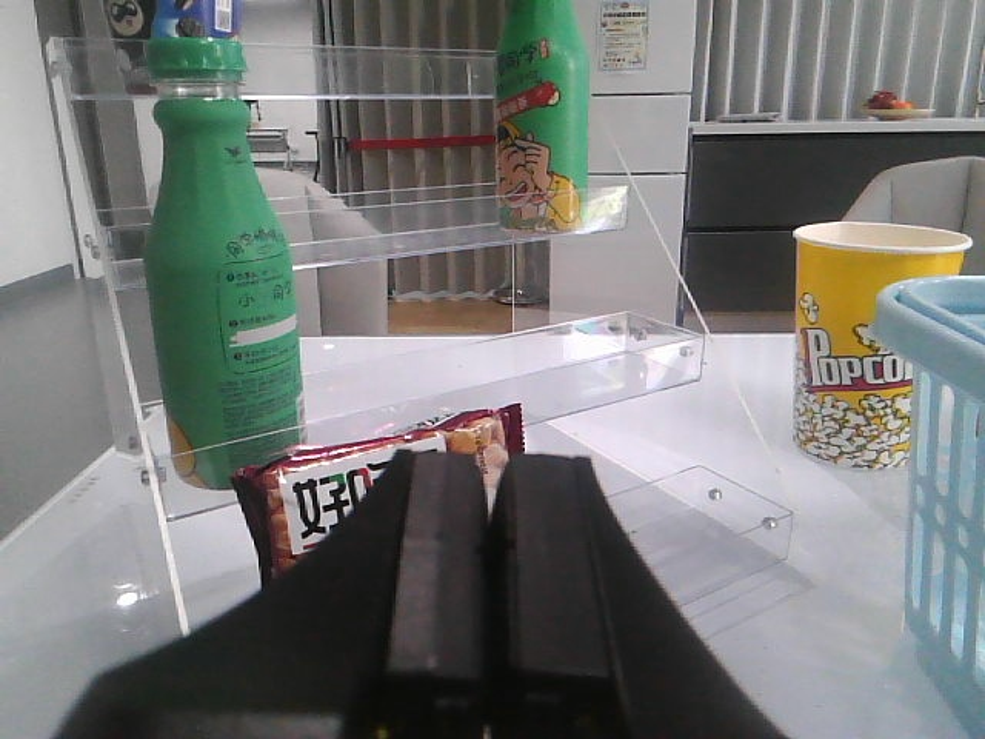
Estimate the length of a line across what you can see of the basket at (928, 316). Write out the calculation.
Real size ≈ 19.5 cm
Edges: (928, 279), (928, 673)
Size in pixels = 673 - 279 = 394 px
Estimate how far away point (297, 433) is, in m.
0.363
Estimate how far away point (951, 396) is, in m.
0.322
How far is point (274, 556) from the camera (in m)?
0.323
